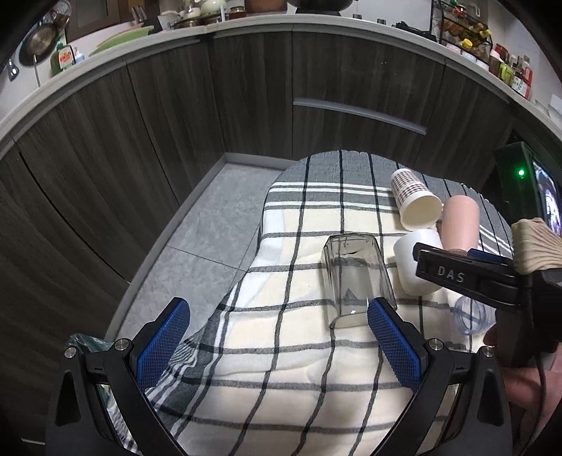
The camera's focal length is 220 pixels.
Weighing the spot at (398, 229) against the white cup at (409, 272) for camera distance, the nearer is the white cup at (409, 272).
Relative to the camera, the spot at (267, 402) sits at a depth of 172mm.
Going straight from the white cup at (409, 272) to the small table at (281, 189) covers 232mm.
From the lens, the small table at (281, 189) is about 350mm away.
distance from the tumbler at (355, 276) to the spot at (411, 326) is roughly 126mm
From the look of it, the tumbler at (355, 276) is 203mm from the camera.
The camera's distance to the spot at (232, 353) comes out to 203mm.
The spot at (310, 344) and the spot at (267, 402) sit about 79mm from each other.
